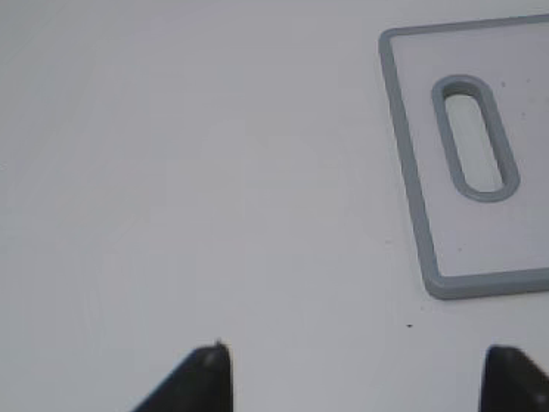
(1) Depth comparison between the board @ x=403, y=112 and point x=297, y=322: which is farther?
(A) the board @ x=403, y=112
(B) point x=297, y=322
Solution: (A)
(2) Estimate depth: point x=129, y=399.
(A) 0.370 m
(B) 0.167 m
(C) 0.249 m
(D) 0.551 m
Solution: (A)
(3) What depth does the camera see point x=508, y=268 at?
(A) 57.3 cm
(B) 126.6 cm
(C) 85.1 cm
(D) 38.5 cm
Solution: (D)
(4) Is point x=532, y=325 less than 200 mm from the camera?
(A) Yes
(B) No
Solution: (B)
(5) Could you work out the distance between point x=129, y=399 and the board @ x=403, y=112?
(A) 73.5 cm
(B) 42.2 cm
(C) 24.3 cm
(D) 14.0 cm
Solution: (C)
